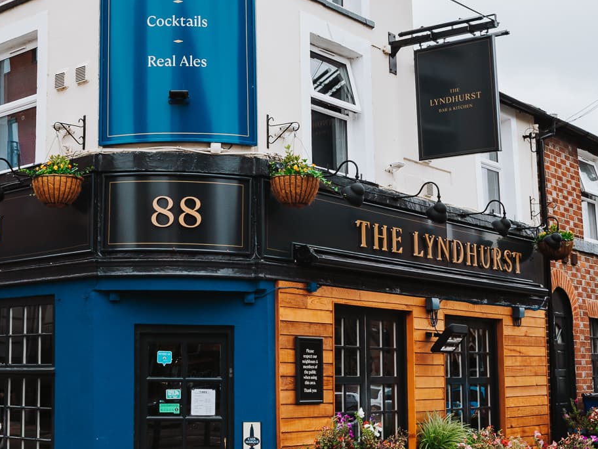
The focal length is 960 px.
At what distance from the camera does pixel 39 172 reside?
1005 cm

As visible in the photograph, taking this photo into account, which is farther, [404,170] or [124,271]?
[404,170]

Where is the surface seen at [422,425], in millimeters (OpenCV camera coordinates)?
(1536, 2526, 12362)

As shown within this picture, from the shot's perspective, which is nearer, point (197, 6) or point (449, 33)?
point (197, 6)

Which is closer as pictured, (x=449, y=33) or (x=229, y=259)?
(x=229, y=259)

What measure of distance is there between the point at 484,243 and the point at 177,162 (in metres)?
5.79

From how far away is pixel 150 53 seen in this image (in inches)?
418

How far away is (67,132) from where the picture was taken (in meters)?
10.8

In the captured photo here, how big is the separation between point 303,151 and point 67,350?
362cm

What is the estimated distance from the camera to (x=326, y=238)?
11324mm

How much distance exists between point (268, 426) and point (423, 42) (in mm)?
5949

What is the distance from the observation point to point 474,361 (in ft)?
46.6

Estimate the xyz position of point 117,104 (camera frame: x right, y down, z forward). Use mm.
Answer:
(-2028, -1350, 10563)

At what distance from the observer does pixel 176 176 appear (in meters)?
10.3

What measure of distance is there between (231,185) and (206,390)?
7.34 ft

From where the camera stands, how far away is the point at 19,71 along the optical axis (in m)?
12.2

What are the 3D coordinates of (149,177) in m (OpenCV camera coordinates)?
(-1.61, -0.51, 10.20)

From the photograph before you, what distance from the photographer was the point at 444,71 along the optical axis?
42.4 ft

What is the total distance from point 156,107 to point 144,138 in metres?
0.39

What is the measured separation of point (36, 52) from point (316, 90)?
11.9 ft

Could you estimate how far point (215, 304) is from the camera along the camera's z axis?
10359 millimetres
